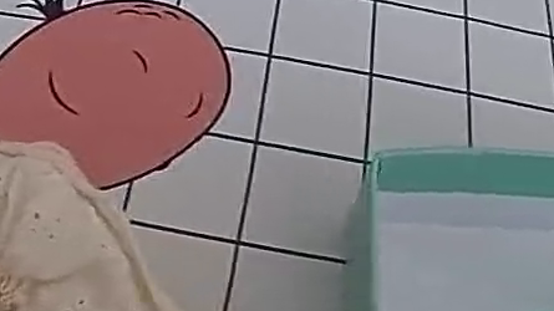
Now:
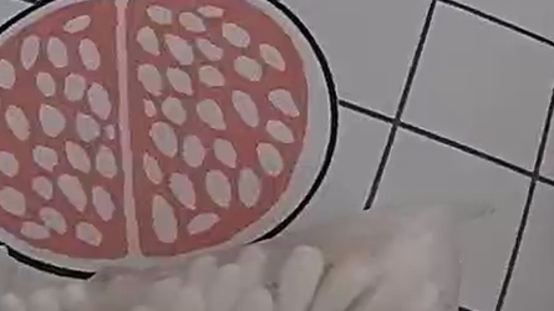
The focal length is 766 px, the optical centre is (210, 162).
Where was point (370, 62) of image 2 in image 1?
out of view
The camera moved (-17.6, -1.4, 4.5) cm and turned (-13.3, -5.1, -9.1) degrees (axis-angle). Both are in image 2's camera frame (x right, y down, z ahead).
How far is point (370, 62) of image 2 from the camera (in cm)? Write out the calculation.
Match in image 1: out of view, so can't triangulate
Depth ≈ 14.9 cm
